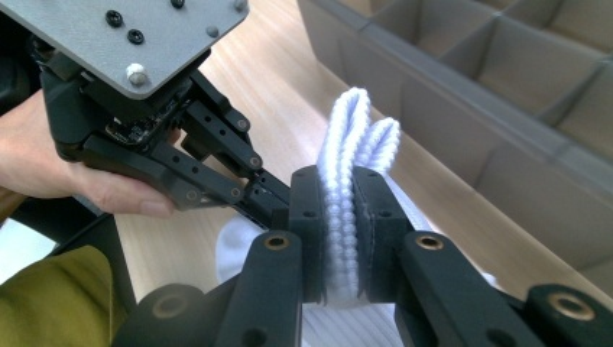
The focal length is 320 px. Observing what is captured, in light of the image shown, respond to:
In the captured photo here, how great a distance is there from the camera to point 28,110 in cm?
14.6

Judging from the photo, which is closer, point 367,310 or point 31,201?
point 367,310

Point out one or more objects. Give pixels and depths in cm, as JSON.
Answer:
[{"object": "olive-yellow garment", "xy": [49, 304], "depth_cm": 27.5}]

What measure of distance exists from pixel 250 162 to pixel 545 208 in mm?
144

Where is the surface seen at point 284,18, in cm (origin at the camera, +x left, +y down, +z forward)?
(2.2, -15.3, 31.0)

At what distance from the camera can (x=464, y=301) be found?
0.171ft

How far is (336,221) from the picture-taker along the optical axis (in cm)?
9.3

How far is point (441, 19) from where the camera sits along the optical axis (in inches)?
8.55

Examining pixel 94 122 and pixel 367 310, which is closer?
pixel 94 122

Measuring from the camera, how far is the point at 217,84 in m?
0.29

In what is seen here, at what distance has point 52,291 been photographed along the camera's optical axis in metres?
0.29

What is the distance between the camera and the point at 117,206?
148mm

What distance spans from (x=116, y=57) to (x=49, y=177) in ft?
0.28

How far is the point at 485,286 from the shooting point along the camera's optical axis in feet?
0.18

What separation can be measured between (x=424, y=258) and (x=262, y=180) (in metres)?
0.13

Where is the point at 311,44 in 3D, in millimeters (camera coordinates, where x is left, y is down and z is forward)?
(-5, -104, 253)

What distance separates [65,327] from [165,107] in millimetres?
233

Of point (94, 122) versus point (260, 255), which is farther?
point (94, 122)
